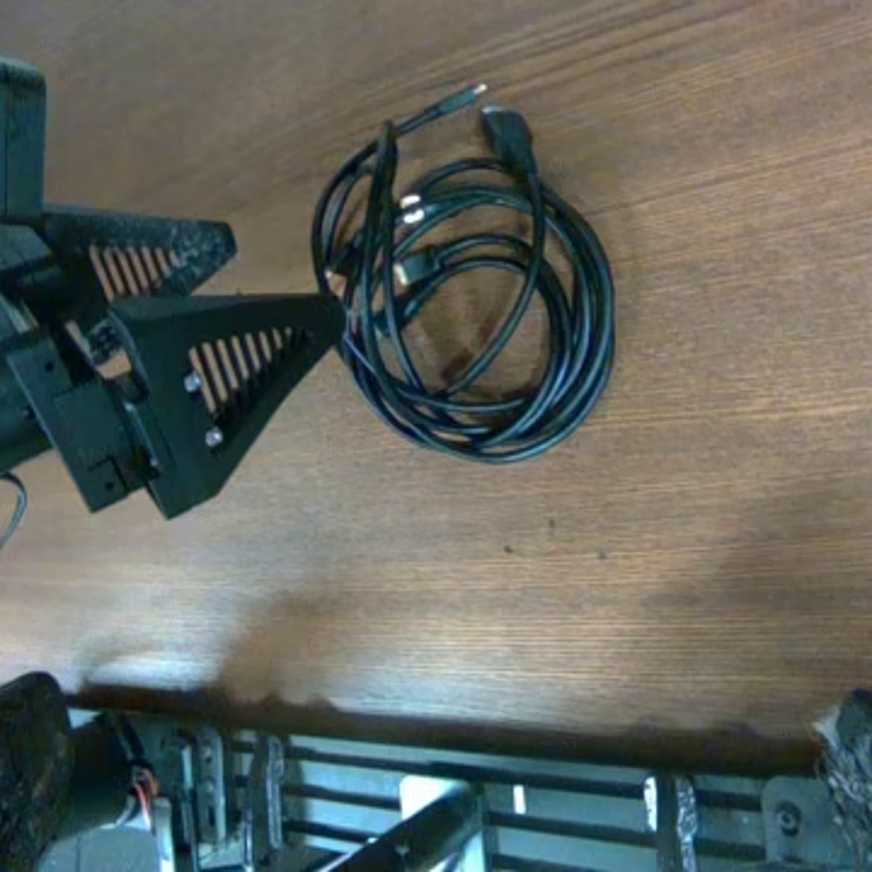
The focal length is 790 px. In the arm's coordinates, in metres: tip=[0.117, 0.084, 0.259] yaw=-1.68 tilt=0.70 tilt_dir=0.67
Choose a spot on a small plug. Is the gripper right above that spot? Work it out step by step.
Small plug: at (507, 134)
Where the gripper would land: (789, 548)
Error right in the image ≈ -0.125 m
Error up in the image ≈ 0.199 m
Image right, in the arm's axes = (cos(yaw), sin(yaw)) = (cos(-1.68), sin(-1.68)) = (-0.109, -0.994)
Image up, in the arm's axes = (-sin(yaw), cos(yaw)) = (0.994, -0.109)
Move = error right × image right + error up × image up = -0.125 × (-0.109, -0.994) + 0.199 × (0.994, -0.109) = (0.211, 0.103) m
Target = tip + move = (0.117, 0.084) + (0.211, 0.103) = (0.328, 0.187) m
Length of the move = √(0.211² + 0.103²) = 0.235 m
Lined up (within 0.02 m)? 0.235 ≥ 0.02, so no
